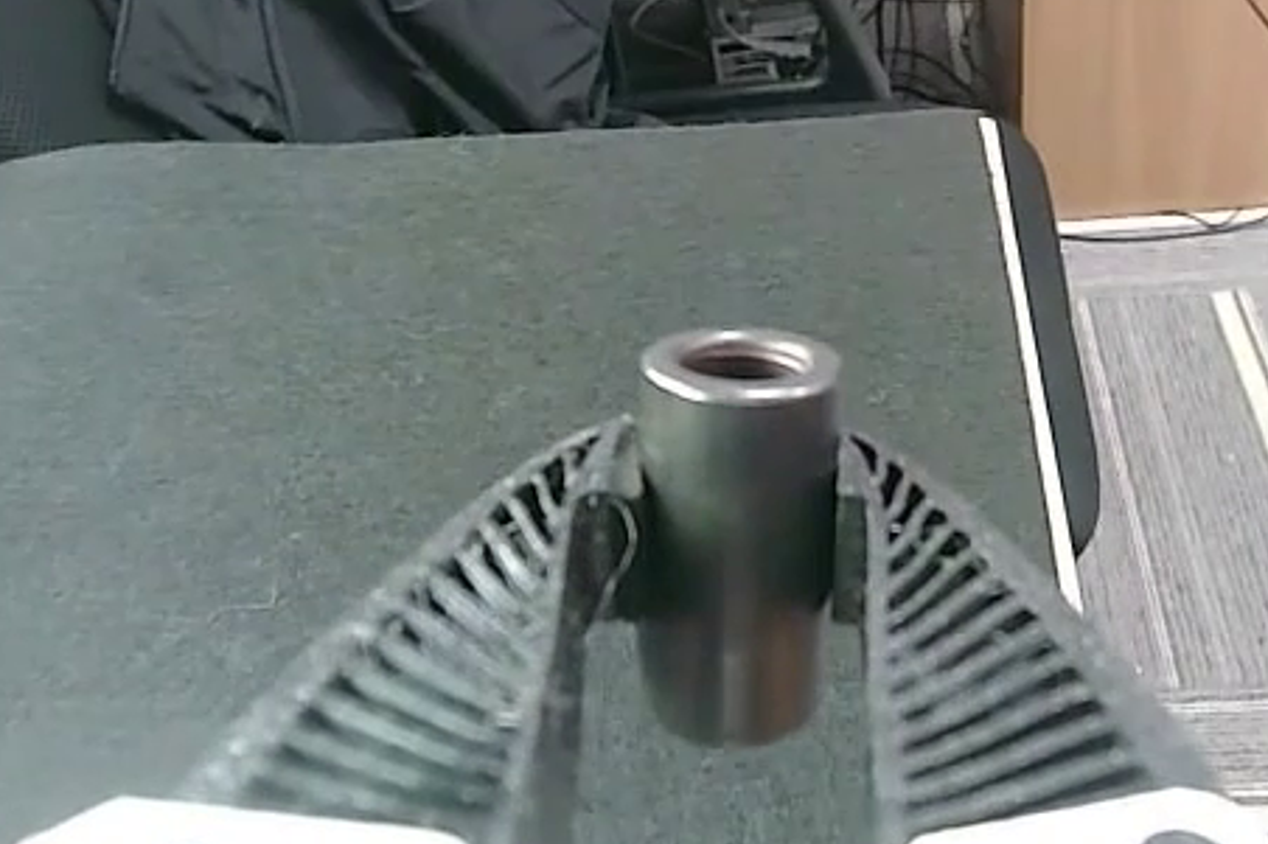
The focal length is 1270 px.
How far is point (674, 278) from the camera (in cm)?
31.4
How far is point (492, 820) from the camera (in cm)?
8.3
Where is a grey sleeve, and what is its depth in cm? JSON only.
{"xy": [736, 542], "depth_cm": 12.0}
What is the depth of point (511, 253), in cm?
33.9
